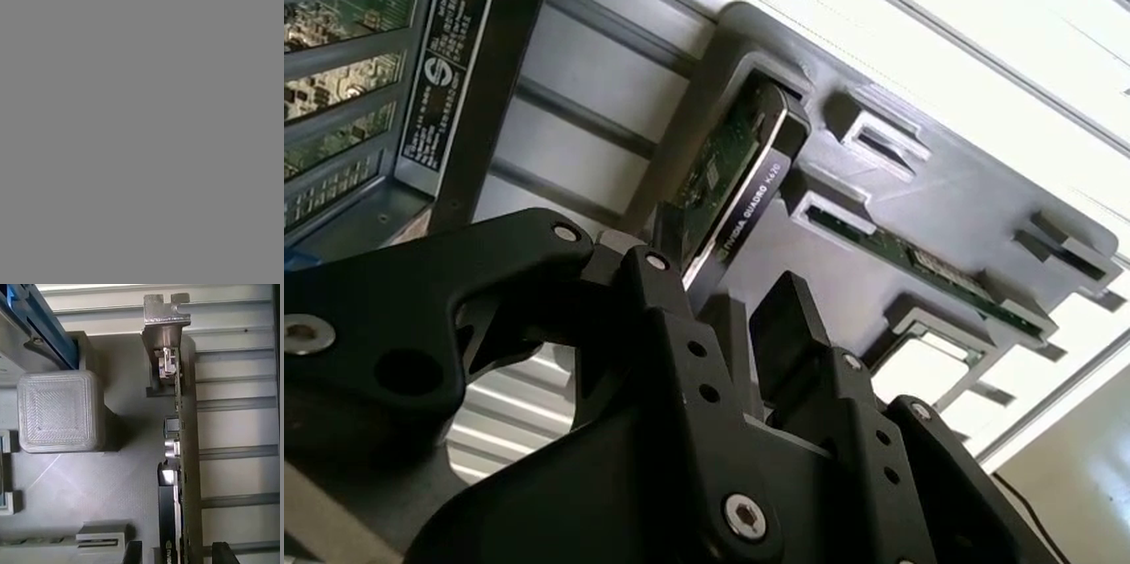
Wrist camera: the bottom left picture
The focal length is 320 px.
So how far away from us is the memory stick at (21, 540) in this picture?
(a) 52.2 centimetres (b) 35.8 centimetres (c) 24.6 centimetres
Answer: (c) 24.6 centimetres
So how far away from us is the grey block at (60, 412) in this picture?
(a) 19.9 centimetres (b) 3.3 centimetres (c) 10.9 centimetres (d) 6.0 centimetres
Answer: (c) 10.9 centimetres
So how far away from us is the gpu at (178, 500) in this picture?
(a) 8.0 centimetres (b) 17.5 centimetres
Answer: (b) 17.5 centimetres
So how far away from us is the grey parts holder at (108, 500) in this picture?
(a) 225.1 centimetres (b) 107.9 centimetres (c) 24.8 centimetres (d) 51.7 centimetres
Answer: (c) 24.8 centimetres
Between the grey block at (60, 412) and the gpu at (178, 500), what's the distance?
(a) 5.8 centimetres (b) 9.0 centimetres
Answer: (b) 9.0 centimetres
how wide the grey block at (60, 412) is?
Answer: 3.0 centimetres
